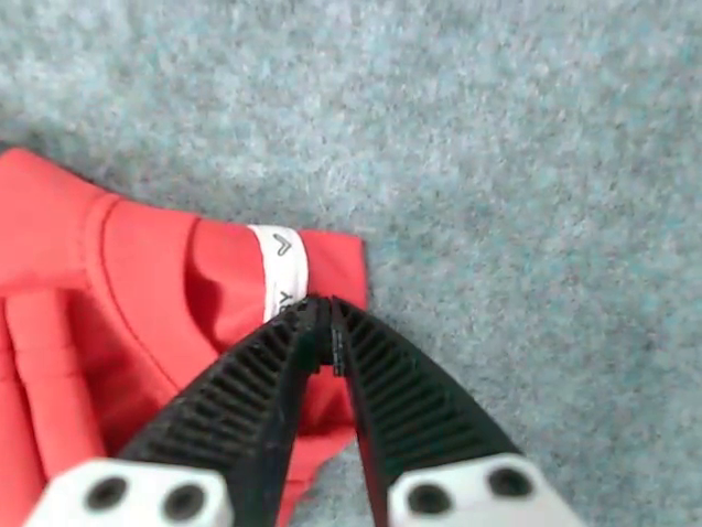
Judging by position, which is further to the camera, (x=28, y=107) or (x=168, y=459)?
(x=28, y=107)

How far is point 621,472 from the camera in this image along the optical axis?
149 mm

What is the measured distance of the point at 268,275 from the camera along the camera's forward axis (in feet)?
0.399

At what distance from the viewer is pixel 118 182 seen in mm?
121

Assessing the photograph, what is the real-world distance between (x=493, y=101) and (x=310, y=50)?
0.045 metres

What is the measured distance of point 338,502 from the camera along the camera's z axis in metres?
0.148

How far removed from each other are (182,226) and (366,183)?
0.149ft

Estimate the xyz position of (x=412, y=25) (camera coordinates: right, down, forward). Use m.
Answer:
(0.014, -0.054, 0.113)

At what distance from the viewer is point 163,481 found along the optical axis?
75 mm

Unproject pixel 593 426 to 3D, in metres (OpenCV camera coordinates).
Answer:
(0.068, 0.046, 0.143)

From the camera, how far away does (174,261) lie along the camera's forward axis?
119mm

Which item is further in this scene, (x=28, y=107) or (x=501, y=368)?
(x=501, y=368)

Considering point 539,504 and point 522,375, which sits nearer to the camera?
point 539,504

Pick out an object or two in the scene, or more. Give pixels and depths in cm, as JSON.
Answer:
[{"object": "red shirt", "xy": [142, 276], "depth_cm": 12.0}, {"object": "white label", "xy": [282, 269], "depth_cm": 12.2}]

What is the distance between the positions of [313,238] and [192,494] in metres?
0.065

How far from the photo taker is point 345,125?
0.119 metres

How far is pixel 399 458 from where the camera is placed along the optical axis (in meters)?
0.085

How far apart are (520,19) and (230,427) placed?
0.351ft
